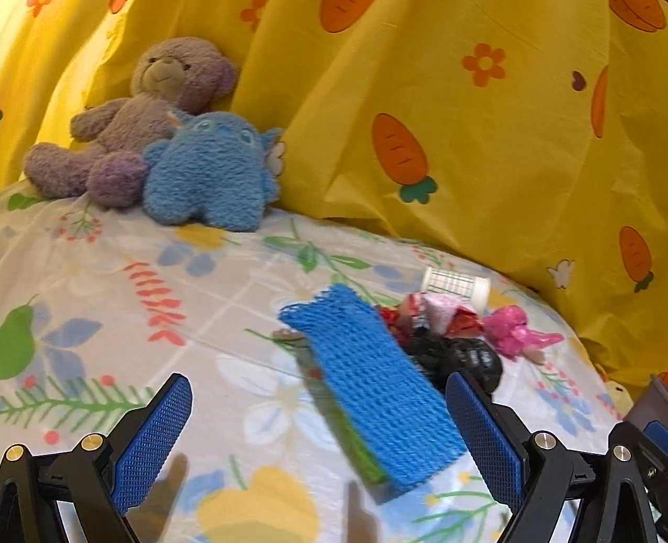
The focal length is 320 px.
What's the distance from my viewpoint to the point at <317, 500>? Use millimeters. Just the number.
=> 144
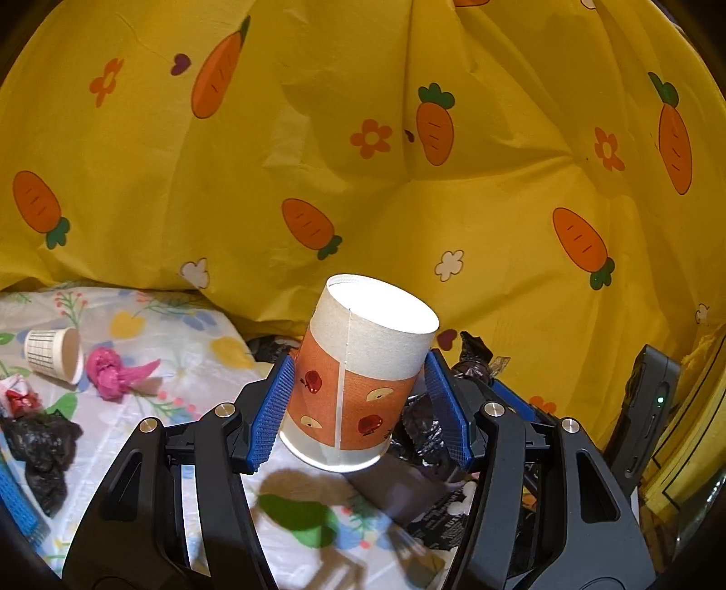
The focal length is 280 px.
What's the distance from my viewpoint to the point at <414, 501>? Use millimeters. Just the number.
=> 218
